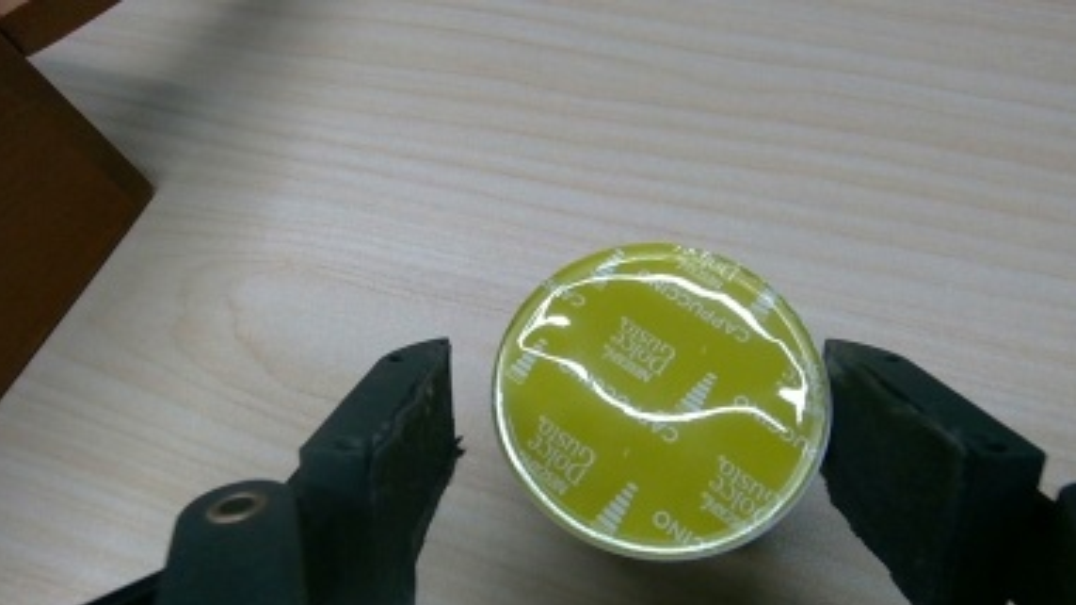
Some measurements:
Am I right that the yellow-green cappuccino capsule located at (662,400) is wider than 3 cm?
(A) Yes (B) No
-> (A) Yes
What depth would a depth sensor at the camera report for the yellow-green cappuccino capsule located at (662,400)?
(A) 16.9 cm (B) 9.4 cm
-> (B) 9.4 cm
